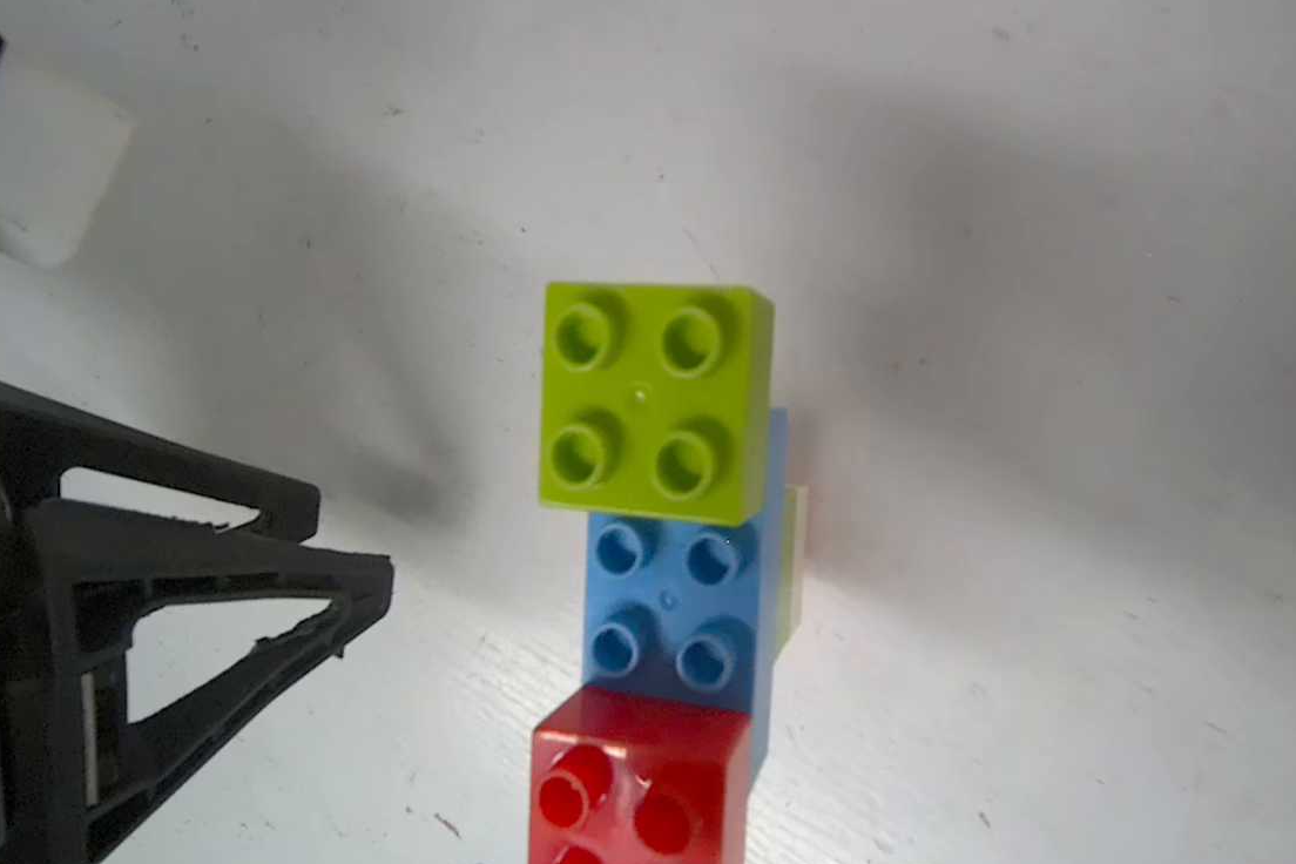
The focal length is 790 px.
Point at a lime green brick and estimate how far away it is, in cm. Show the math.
Position in the image: (660, 398)
Endpoints: (541, 399), (771, 408)
Apparent size = √((771 − 541)² + (408 − 399)²) = 230 px
Physical size ≈ 3.2 cm
Distance = focal length × physical size / apparent size = 790 × 3.2 / 230 = 11.0 cm
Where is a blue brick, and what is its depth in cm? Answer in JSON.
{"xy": [679, 612], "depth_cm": 12.4}
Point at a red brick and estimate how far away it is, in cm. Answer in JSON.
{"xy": [634, 824], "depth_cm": 11.0}
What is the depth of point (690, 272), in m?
0.21
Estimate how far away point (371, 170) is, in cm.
23.0
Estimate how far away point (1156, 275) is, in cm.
18.0
